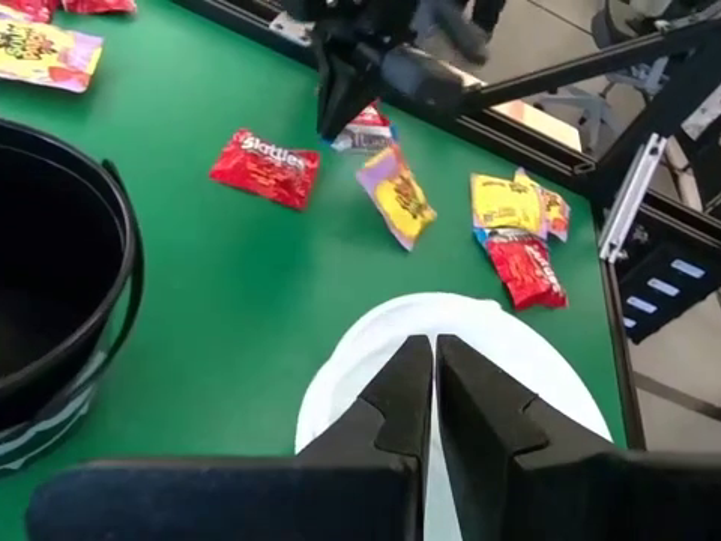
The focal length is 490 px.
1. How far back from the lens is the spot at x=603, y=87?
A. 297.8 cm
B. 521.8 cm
A. 297.8 cm
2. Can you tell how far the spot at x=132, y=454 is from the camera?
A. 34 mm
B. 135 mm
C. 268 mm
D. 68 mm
C. 268 mm
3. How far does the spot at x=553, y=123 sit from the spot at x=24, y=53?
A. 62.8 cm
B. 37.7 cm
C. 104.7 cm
A. 62.8 cm
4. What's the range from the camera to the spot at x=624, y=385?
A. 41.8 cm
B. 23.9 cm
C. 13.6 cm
A. 41.8 cm
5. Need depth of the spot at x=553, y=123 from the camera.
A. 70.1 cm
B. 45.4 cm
A. 70.1 cm
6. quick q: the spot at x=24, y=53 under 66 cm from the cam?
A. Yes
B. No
A. Yes
